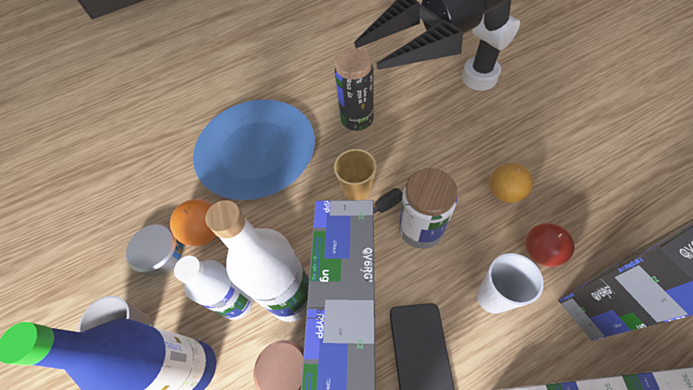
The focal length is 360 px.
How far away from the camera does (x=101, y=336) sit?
347mm

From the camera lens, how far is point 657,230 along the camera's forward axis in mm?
592

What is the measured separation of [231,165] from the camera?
71.0 cm

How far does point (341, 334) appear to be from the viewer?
0.27 m

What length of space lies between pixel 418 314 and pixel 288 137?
41.4 centimetres

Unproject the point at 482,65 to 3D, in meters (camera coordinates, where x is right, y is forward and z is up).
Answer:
(0.268, 0.721, 0.256)

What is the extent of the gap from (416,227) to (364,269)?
0.26m

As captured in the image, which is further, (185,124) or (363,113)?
(185,124)

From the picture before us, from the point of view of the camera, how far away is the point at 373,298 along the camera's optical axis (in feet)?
0.92

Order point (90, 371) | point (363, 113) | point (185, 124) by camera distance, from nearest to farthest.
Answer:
point (90, 371) < point (363, 113) < point (185, 124)

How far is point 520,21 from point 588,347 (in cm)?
71.3

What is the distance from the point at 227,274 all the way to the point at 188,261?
0.205ft

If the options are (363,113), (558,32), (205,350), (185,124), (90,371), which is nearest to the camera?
(90,371)

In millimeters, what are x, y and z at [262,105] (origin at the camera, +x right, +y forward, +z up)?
(-176, 766, 188)

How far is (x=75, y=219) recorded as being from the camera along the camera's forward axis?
26.79 inches

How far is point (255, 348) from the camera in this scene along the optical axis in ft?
1.80

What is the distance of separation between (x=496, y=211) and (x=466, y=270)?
0.401ft

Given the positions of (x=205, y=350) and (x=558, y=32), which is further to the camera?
(x=558, y=32)

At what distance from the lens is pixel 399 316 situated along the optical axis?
54.8 centimetres

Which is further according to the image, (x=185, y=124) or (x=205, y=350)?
(x=185, y=124)

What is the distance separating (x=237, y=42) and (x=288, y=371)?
0.77 metres

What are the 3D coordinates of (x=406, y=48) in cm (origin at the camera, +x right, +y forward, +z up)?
(7.4, 45.2, 18.1)

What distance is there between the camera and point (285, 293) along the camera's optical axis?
0.44 metres
